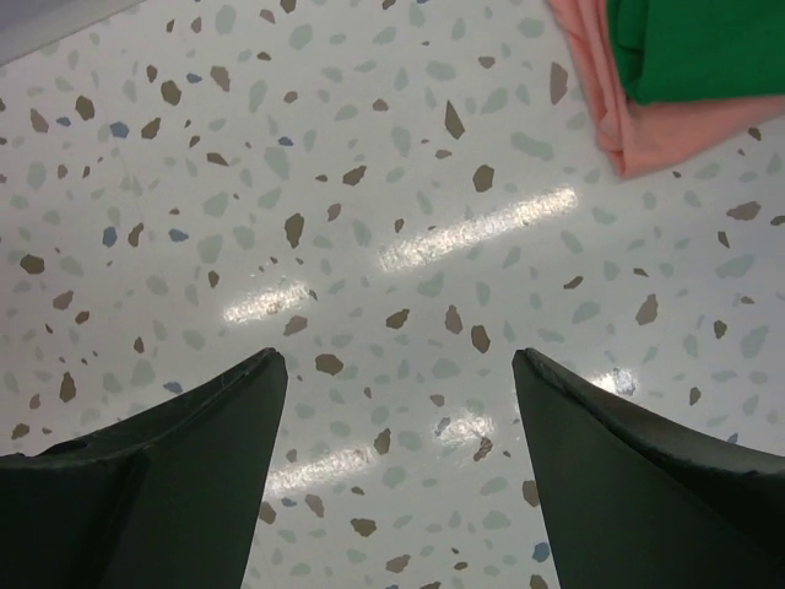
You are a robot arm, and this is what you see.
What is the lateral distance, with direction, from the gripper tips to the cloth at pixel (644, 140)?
Probably 152 millimetres to the right.
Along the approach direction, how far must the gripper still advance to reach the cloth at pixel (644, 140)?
186 millimetres ahead.
